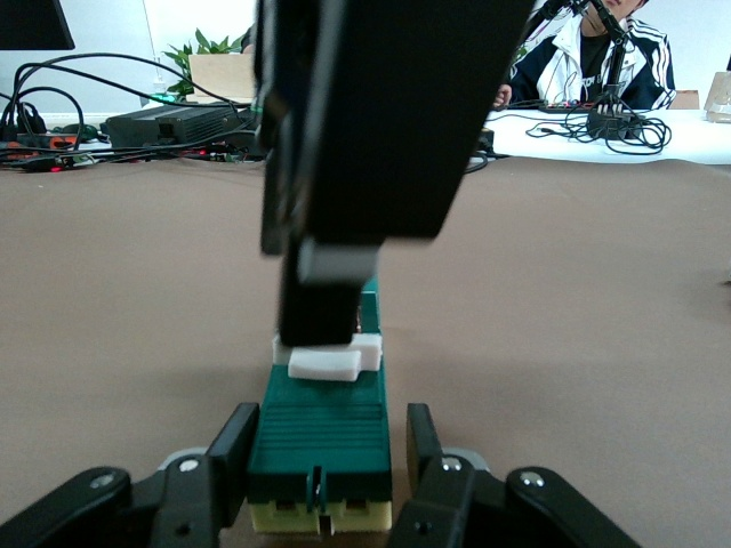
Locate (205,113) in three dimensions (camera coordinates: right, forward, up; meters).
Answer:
(-0.260, 0.699, 0.263)

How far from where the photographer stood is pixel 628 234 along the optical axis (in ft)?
1.205

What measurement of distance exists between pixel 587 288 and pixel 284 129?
242mm

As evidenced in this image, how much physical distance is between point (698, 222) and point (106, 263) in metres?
0.497

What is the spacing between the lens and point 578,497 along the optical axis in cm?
10.1

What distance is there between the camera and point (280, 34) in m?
0.106

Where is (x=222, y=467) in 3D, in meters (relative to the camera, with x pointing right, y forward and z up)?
(-0.040, 0.120, -0.052)

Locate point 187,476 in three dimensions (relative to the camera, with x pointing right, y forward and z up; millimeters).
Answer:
(-45, 109, -49)

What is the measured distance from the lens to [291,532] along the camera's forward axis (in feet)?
0.456

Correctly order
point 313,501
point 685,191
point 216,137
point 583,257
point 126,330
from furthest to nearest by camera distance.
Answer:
point 216,137
point 685,191
point 583,257
point 126,330
point 313,501

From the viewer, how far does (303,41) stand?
0.333ft

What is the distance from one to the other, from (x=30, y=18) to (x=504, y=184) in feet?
2.419

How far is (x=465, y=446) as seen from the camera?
0.172 meters

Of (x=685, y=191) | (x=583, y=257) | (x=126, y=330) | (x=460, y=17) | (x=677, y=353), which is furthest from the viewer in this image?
(x=685, y=191)

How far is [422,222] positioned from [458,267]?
0.709 feet

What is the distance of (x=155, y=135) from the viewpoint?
2.151 ft

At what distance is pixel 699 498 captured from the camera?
0.151 m

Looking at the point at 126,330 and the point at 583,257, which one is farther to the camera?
the point at 583,257

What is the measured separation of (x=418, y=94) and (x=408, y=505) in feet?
0.274

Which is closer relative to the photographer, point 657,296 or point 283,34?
point 283,34

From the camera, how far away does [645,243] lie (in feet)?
1.147

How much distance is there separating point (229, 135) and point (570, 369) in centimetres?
54.7

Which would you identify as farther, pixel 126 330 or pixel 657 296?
pixel 657 296
